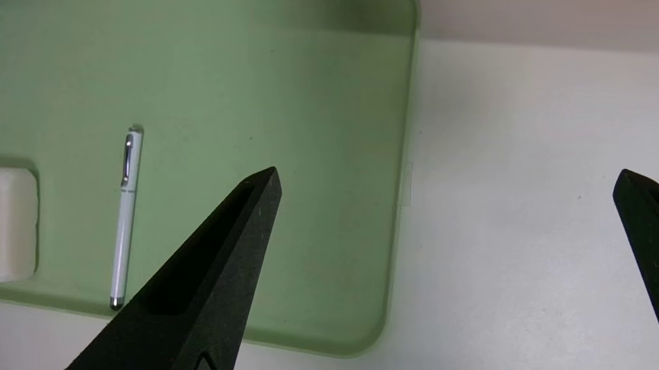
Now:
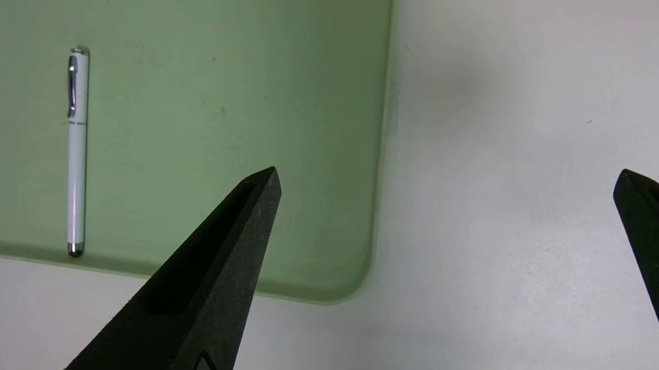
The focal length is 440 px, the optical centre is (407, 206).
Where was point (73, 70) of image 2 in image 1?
[129, 145]
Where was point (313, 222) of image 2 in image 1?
[335, 280]
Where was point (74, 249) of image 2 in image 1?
[115, 303]
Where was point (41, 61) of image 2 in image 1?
[101, 138]
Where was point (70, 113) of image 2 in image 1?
[123, 183]
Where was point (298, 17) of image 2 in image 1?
[326, 102]
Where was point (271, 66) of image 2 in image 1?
[301, 143]
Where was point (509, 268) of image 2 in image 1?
[513, 323]
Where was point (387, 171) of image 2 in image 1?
[402, 235]
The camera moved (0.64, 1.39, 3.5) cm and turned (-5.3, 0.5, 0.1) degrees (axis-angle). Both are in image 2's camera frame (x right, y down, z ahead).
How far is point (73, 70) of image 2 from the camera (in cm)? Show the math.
Same point in image 1: (129, 145)
Lens distortion: small
With the camera's turn undone = (129, 145) rotated by (5.3, -0.5, -0.1) degrees = (119, 103)
Shift in x = 119 − 73 = 46 px
Pixels from centre = 119 − 407 = -288 px
Depth = (focal length × move right − pixels from centre × move ahead) / shift = (440 × 0.64 − (-288) × 3.5) / 46 = (281.6 − (-1008)) / 46 = 1289.6 / 46 = 28.0 cm
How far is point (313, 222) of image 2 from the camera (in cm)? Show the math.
Same point in image 1: (335, 280)
Lens distortion: small
With the camera's turn undone = (335, 280) rotated by (5.3, -0.5, -0.1) degrees = (332, 239)
Shift in x = 332 − 313 = 19 px
Pixels from centre = 332 − 407 = -75 px
Depth = (focal length × move right − pixels from centre × move ahead) / shift = (440 × 0.64 − (-75) × 3.5) / 19 = (281.6 − (-262.5)) / 19 = 544.1 / 19 = 28.6 cm
